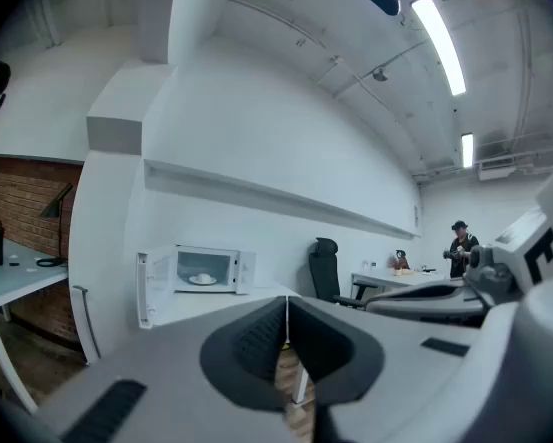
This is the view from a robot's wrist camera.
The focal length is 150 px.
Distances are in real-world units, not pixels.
As the crow flies, pixel column 271, row 216 to pixel column 403, row 228 is 9 ft.
A straight line from pixel column 260, row 208 to pixel column 416, row 248 would be 15 ft long.
The distance from the camera to pixel column 416, row 248 exceeds that to pixel column 268, row 178 by 7 ft.
